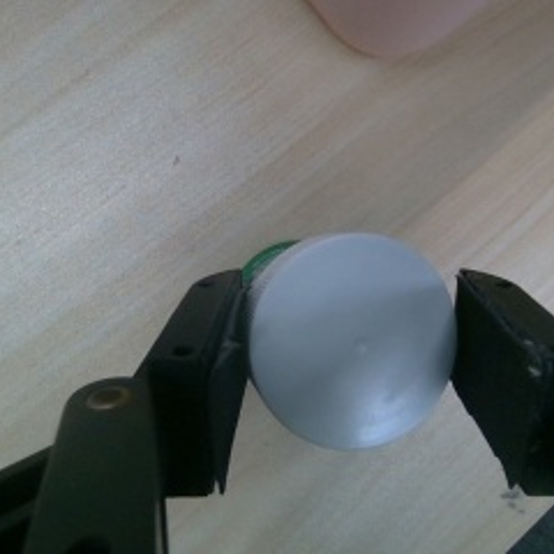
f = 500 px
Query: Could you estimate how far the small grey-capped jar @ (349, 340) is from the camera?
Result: 3.3 inches
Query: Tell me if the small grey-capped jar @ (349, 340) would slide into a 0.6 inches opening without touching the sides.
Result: No
